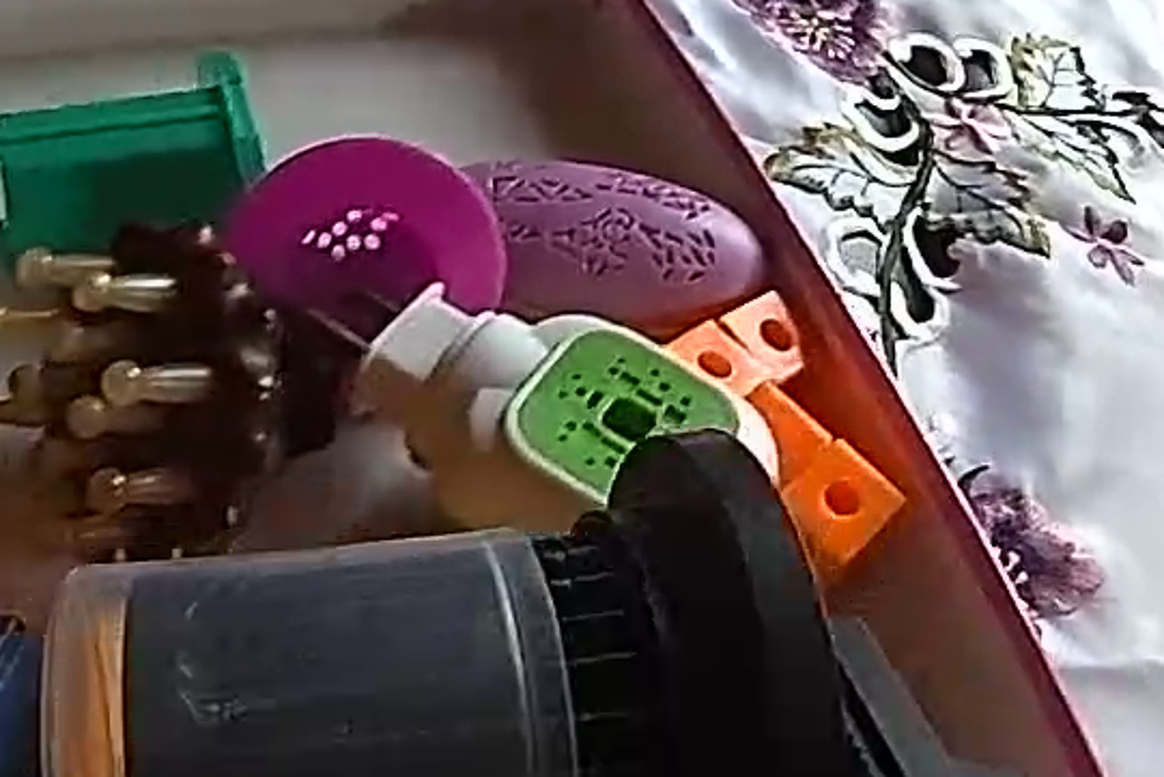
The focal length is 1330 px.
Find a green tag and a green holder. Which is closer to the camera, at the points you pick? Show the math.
Green tag: pixel (549, 414), depth ≈ 23.0 cm
Green holder: pixel (130, 156), depth ≈ 27.1 cm
Depths: 23.0 < 27.1
Closer: green tag
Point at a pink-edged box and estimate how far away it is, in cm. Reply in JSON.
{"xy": [958, 586], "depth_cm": 24.2}
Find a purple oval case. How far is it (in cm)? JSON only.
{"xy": [625, 242], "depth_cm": 28.5}
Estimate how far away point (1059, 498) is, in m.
0.292
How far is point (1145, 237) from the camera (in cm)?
37.0
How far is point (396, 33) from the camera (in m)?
0.368
